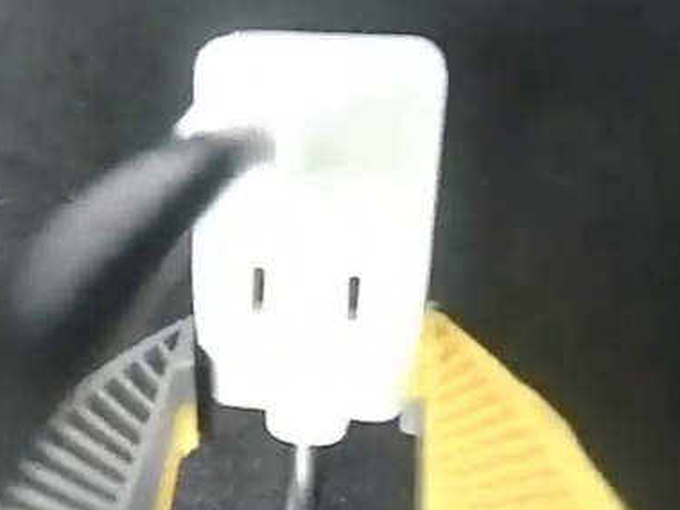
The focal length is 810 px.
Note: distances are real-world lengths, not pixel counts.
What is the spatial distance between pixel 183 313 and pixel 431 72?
0.05m

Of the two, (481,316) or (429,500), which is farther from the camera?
(481,316)

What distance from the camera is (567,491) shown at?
3.57 inches

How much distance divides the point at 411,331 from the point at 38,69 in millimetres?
64

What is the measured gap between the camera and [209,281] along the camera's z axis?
10.9 cm

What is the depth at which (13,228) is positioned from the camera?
0.392 feet

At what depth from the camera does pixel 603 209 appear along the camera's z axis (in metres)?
0.12

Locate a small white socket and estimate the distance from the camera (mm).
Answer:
[318,245], 107 mm

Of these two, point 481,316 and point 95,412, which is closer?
point 95,412

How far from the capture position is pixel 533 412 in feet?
0.34

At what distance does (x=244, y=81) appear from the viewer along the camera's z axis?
0.10 m

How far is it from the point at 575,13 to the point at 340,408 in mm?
62

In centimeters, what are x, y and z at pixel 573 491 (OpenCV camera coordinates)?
(2.4, 2.5, 9.1)

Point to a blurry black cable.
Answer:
[88,245]

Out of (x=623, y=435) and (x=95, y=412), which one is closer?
(x=95, y=412)

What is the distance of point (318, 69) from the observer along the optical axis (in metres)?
0.10

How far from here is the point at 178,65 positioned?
11.3 centimetres

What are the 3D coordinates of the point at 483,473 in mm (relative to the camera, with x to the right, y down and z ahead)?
(16, 24, 93)
